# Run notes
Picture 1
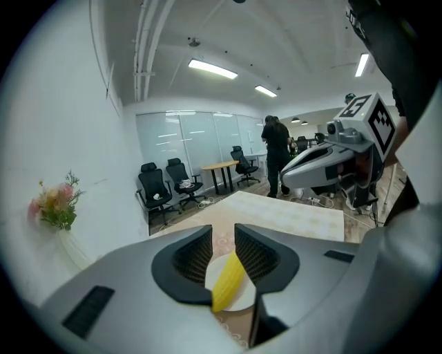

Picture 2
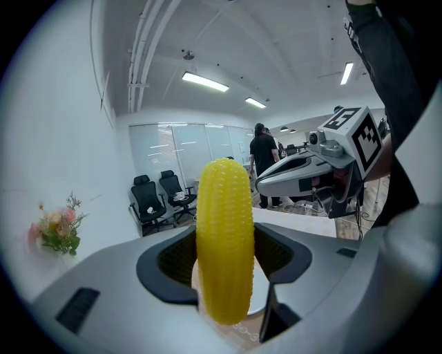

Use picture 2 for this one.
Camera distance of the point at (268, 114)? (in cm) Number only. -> 458
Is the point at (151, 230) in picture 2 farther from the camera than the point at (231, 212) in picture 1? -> Yes
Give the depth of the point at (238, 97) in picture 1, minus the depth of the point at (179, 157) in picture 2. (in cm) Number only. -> 95
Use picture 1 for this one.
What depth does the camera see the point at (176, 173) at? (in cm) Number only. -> 236
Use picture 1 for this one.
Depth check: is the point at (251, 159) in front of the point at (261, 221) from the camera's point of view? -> No
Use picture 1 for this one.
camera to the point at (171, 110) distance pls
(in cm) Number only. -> 229
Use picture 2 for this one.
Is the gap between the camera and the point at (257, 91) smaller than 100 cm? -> No
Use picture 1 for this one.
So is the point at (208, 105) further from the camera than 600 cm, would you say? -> No
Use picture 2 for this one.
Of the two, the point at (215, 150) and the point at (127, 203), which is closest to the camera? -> point at (127, 203)
